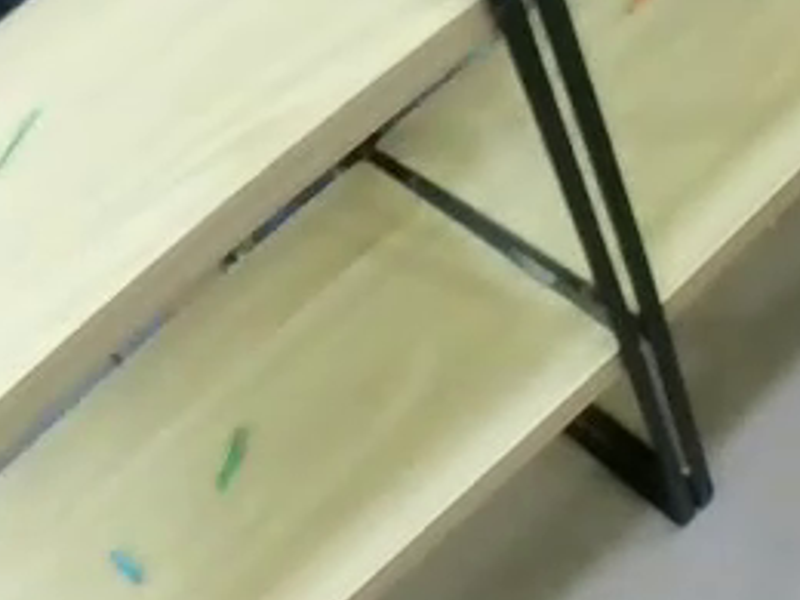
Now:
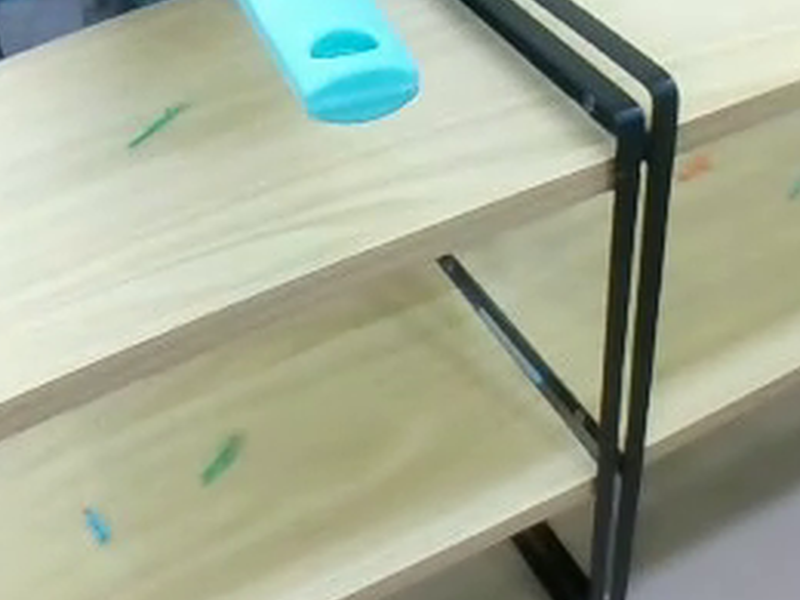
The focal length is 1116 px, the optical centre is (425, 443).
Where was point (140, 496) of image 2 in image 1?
[163, 521]
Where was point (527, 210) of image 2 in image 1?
[412, 83]
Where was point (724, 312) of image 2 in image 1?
[710, 132]
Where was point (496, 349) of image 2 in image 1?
[483, 249]
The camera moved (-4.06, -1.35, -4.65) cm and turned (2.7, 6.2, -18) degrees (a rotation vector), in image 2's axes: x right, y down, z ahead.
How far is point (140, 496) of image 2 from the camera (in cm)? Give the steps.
Same point in image 1: (163, 521)
Lens distortion: small
Without the rotation = (163, 521) rotated by (-2.7, -6.2, 18) degrees = (13, 469)
Shift in x = 13 − 140 = -127 px
Pixels from centre = 13 − 425 = -412 px
Depth = (focal length × move right − pixels from centre × move ahead) / shift = (1116 × (-4.06) − (-412) × (-4.65)) / (-127) = (-4530.96 − 1915.8) / (-127) = -6446.76 / (-127) = 50.8 cm
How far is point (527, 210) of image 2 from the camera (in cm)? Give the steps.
Same point in image 1: (412, 83)
Lens distortion: too large to triangulate
Depth ≈ 35.9 cm
